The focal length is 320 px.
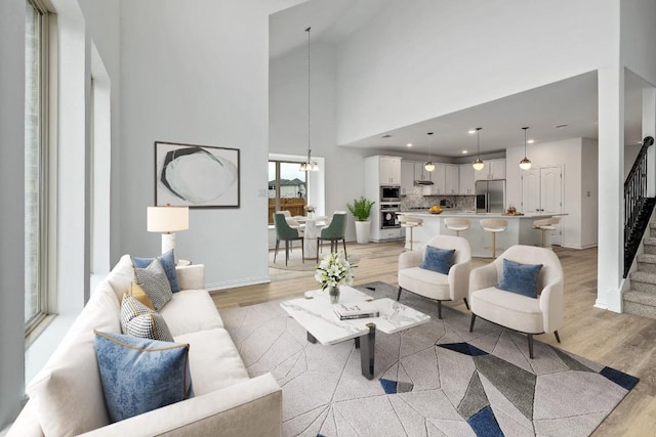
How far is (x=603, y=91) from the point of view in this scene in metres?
3.60

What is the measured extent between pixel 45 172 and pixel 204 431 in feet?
6.71

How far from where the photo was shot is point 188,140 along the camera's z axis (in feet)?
13.8

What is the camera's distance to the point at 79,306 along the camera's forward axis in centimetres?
216

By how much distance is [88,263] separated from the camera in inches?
89.3

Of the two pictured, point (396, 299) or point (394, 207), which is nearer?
point (396, 299)

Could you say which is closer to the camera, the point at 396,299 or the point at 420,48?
the point at 396,299

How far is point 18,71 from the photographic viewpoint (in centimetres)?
116

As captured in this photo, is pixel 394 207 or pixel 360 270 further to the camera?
pixel 394 207

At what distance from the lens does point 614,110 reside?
3.47 m

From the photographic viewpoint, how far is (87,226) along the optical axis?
2244 mm

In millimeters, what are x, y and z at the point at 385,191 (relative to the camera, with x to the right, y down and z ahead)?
(1580, -727, 8859)

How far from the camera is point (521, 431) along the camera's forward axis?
5.75 feet

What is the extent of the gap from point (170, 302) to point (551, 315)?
3.01m

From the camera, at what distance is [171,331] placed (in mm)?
2141

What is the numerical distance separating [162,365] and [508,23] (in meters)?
5.72

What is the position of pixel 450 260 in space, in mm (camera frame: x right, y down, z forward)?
(1330, 456, 3525)

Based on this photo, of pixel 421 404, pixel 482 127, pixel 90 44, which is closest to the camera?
pixel 421 404

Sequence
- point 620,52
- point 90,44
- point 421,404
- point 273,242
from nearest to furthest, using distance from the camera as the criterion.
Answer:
point 421,404
point 90,44
point 620,52
point 273,242

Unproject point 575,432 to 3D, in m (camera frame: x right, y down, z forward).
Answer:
(1.33, 1.15, 1.74)

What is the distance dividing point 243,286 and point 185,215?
5.37 feet

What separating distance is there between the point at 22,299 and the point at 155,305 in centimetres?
122

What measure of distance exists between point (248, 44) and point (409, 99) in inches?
125
